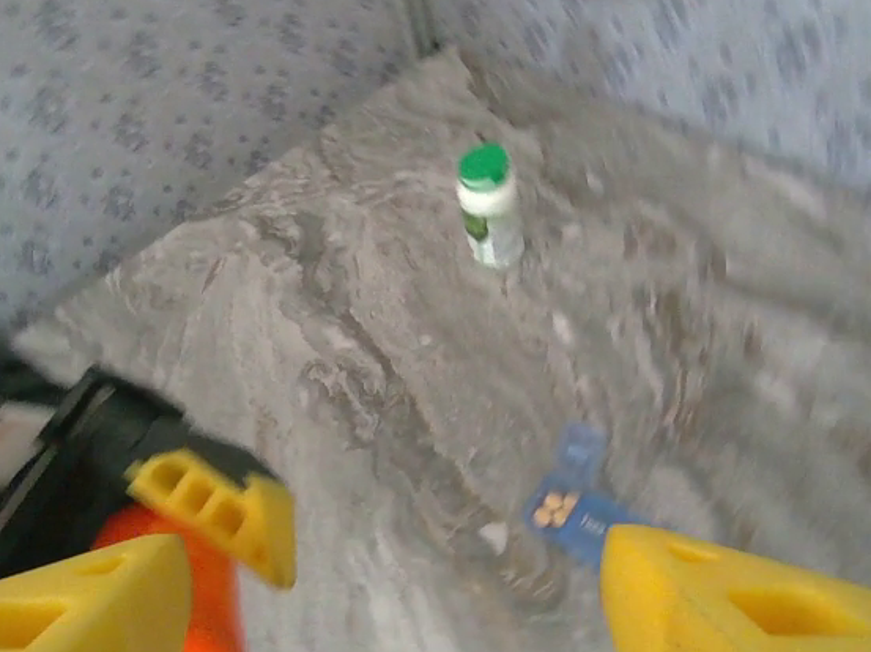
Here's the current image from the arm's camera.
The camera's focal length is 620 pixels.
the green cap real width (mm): 39
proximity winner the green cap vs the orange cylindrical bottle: orange cylindrical bottle
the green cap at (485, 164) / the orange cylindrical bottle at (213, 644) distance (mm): 400
